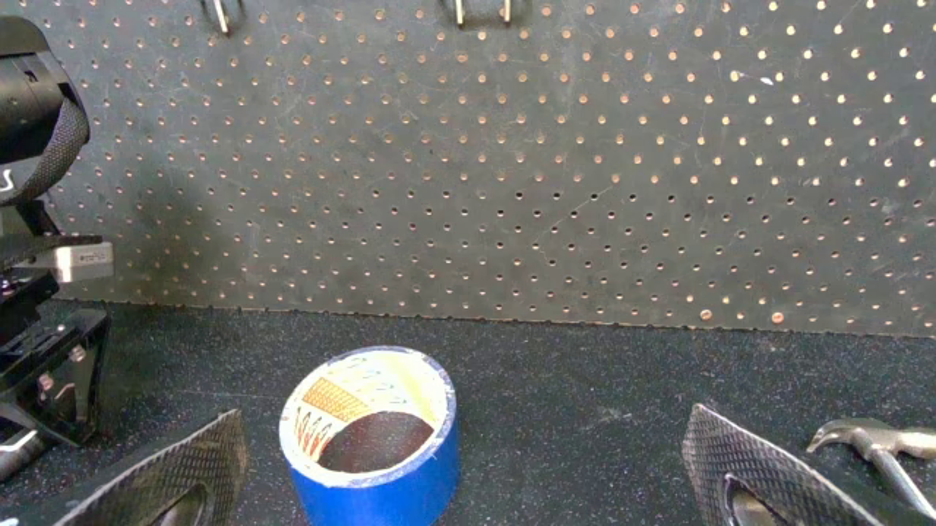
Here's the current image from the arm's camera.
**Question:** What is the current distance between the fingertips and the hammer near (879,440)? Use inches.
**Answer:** 11.1 in

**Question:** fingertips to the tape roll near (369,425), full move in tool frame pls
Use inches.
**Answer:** left 2.4 in, down 5.9 in, forward 5.4 in

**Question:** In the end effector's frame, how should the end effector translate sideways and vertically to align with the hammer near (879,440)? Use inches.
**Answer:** right 8.7 in, down 5.2 in

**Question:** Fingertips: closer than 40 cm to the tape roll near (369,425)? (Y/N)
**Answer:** Y

